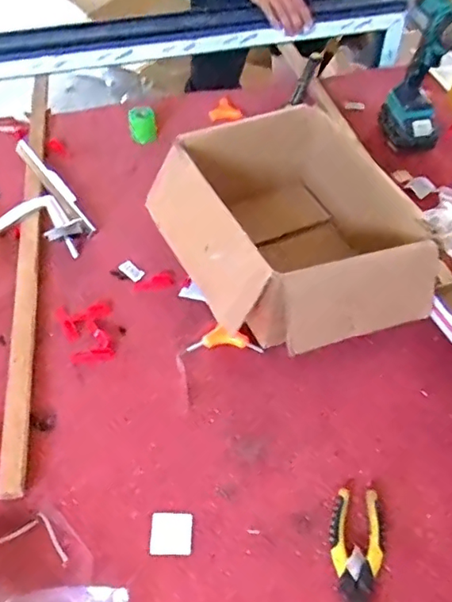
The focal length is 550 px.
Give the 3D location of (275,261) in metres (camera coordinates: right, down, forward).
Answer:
(0.080, -0.063, 0.885)

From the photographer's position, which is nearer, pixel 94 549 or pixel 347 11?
pixel 94 549

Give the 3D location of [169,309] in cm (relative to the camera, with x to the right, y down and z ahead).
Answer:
(-8.4, 1.3, 80.9)

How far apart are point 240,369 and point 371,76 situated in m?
0.73

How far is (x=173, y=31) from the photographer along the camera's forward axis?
53.79 inches

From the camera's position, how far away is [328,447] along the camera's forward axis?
675 millimetres

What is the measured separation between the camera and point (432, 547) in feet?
2.01

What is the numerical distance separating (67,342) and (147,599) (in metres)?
0.35

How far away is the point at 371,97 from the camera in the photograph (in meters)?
1.09

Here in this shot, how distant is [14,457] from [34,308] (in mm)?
227

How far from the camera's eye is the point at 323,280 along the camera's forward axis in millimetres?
653

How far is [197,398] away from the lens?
0.71 metres

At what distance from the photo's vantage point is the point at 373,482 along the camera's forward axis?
0.65m

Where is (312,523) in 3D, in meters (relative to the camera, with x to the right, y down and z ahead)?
(0.100, 0.257, 0.619)

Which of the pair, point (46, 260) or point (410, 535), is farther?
point (46, 260)

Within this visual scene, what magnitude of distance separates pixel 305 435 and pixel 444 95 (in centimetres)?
78.8

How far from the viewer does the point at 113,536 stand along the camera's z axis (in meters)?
0.60

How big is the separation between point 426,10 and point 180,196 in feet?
1.74

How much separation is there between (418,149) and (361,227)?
246mm

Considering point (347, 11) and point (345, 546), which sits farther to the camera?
point (347, 11)

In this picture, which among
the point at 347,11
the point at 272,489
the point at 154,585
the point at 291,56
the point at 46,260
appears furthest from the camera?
the point at 347,11

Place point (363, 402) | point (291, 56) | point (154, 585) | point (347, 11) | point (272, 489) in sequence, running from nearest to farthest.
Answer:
point (154, 585) → point (272, 489) → point (363, 402) → point (291, 56) → point (347, 11)

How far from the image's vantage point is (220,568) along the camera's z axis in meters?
0.58
